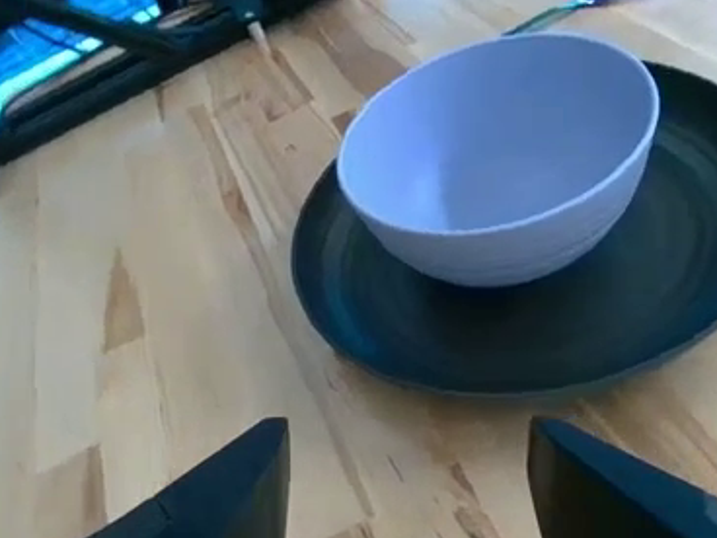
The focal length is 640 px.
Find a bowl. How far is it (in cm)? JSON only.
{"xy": [501, 149], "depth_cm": 37.0}
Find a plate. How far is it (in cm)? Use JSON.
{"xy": [696, 236], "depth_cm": 31.9}
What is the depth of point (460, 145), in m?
0.372
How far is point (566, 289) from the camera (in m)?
0.326
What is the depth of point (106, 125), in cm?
64.7
